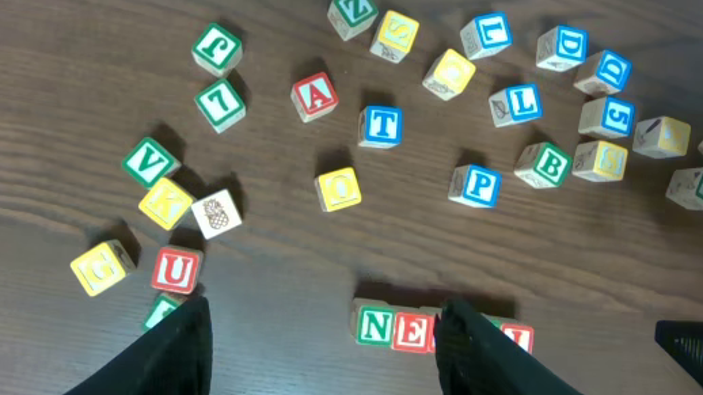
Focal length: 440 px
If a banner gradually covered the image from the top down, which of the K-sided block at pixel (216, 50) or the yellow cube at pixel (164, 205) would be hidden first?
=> the K-sided block
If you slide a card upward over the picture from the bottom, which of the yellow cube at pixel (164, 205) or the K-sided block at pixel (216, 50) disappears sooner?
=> the yellow cube
